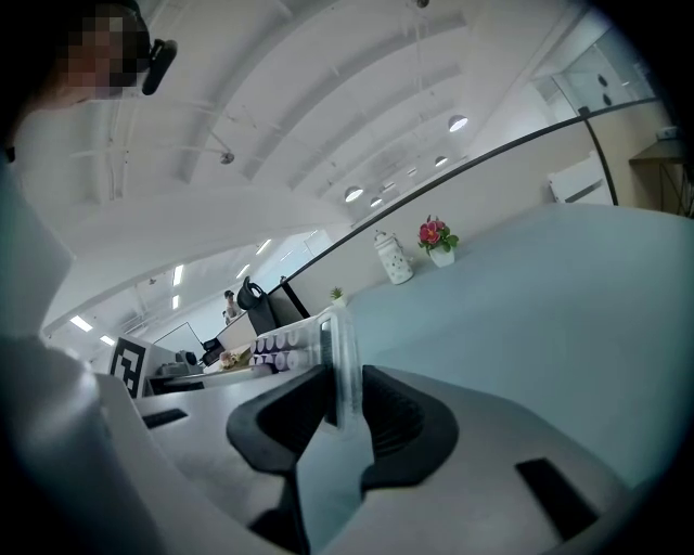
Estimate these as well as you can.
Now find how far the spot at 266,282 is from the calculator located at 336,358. about 23.3 feet
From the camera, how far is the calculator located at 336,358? about 0.3 feet
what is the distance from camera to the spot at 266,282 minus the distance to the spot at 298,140 about 12.2 feet
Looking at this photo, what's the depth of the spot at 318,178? about 13.5 feet
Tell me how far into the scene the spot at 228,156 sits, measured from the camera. about 4.9 feet
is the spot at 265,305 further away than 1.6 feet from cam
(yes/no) yes
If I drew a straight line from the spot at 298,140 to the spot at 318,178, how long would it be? about 4.8 feet
